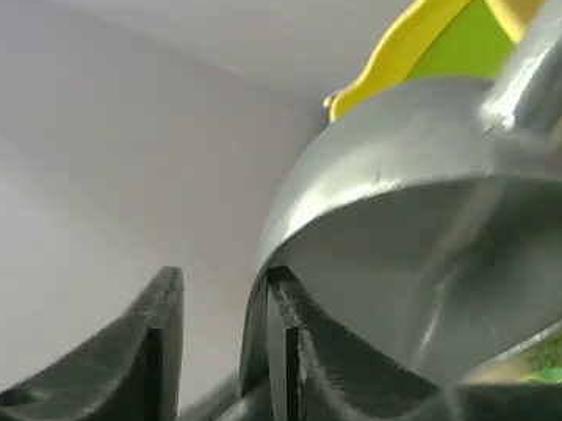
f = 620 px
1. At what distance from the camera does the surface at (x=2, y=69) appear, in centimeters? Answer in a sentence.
The surface at (x=2, y=69) is at a depth of 88.5 cm.
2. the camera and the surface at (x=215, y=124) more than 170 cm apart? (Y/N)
N
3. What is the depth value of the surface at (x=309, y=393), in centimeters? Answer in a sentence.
Measured from the camera, the surface at (x=309, y=393) is 8.2 cm away.
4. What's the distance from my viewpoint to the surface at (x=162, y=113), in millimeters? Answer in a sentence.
Along the camera's viewing axis, the surface at (x=162, y=113) is 988 mm out.
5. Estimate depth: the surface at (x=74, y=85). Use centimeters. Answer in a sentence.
The camera is separated from the surface at (x=74, y=85) by 93.0 cm.
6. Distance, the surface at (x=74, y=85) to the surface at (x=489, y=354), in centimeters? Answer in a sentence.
The vector from the surface at (x=74, y=85) to the surface at (x=489, y=354) has a length of 86.8 cm.
